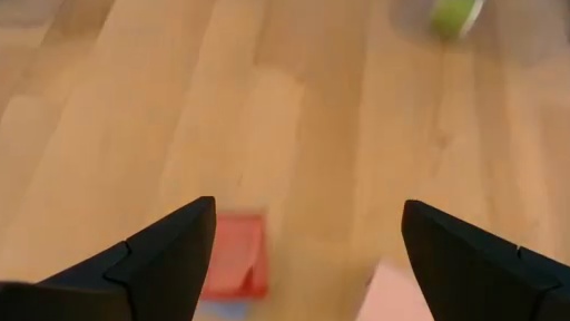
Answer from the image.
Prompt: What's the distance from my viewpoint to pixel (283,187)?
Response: approximately 26.6 cm

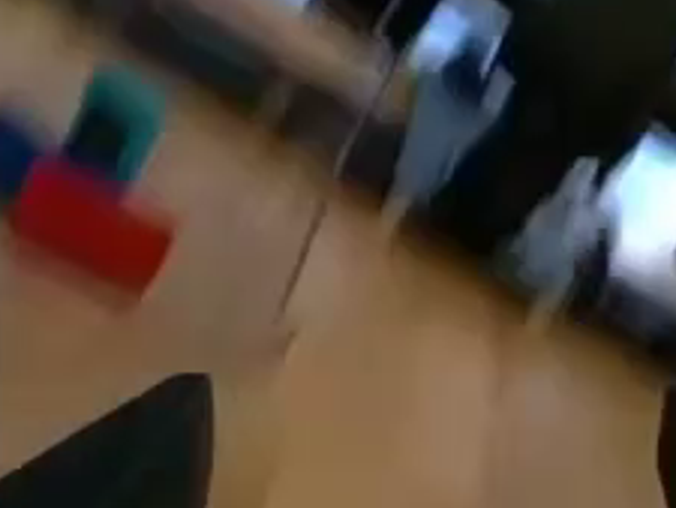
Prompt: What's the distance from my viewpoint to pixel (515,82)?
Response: approximately 54.1 cm

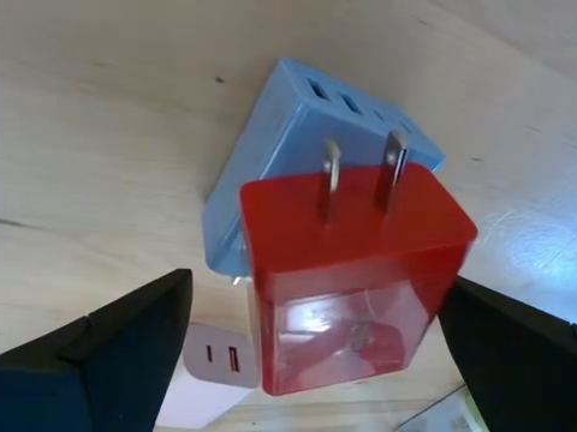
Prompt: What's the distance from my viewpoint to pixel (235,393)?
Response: approximately 17.5 cm

